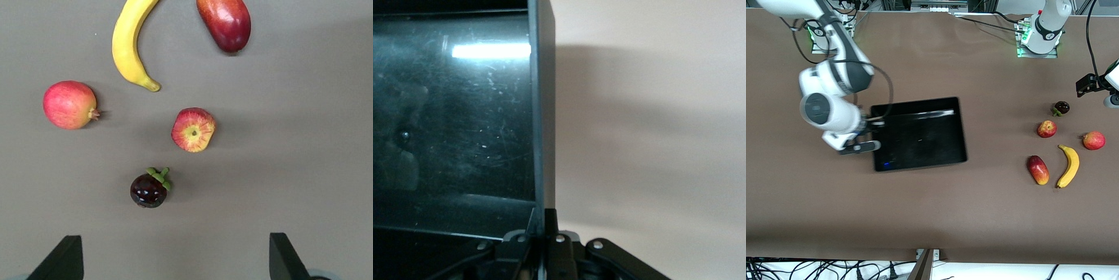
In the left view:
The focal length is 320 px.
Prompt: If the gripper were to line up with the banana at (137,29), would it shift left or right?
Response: The answer is left.

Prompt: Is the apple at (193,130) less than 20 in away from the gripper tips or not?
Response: yes

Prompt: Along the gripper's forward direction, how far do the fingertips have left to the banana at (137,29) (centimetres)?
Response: Still 33.6 cm.

